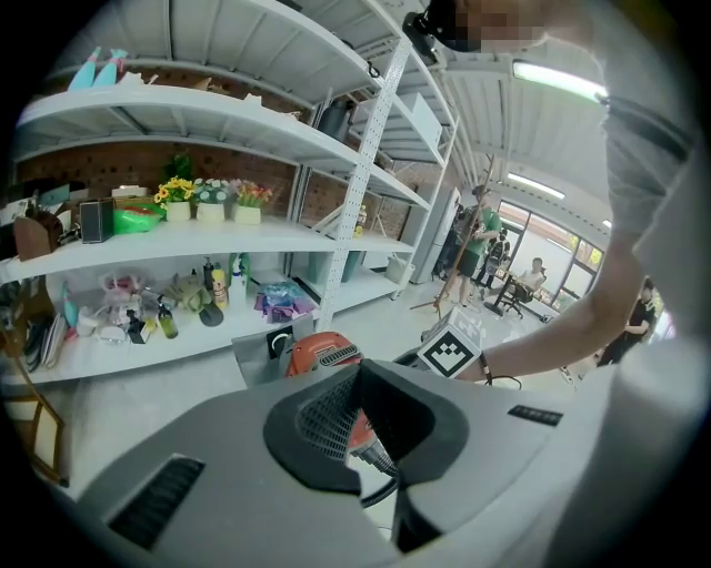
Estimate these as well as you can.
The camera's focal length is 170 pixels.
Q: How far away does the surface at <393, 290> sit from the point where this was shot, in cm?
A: 167.4 centimetres.
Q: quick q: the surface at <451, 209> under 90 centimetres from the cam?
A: No.
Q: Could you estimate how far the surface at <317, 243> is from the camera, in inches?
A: 29.2 inches.
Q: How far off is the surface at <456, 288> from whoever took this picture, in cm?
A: 297.1 centimetres.
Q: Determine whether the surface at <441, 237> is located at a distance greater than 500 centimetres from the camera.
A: No.
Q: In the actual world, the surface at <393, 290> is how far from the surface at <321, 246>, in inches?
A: 42.8 inches.
